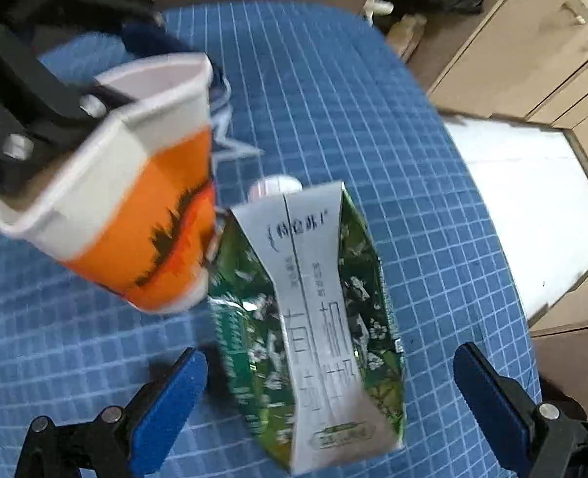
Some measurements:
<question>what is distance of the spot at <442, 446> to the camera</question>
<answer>12.7 centimeters</answer>
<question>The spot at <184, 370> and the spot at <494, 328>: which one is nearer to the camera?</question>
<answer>the spot at <184, 370></answer>
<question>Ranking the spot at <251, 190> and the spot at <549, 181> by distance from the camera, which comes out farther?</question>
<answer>the spot at <549, 181></answer>
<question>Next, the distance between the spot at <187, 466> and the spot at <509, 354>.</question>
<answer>20.8 centimeters</answer>
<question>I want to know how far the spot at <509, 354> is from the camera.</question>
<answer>15.4 centimeters</answer>
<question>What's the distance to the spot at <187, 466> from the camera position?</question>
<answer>10.8 centimeters</answer>
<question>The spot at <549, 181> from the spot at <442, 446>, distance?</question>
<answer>155.0 centimeters</answer>
